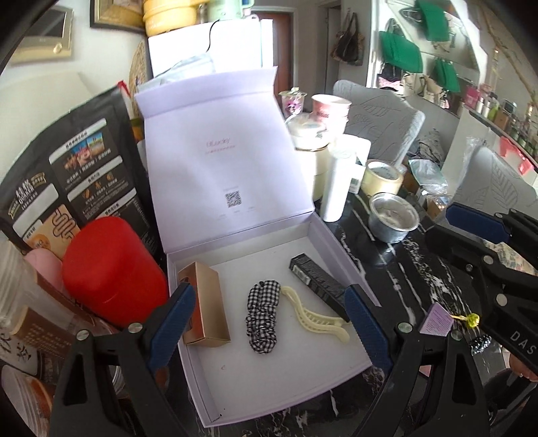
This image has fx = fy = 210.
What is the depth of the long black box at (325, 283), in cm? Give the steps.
True size ≈ 3.1 cm
Edges: (316, 294), (332, 276)
Size in the image = √((332 − 316)² + (294 − 276)²) = 24 px
Distance = focal length × true size ÷ size in the image = 210 × 3.1 ÷ 24 = 27.1 cm
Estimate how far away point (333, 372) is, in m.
0.195
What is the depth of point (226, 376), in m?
0.195
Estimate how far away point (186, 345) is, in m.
0.190
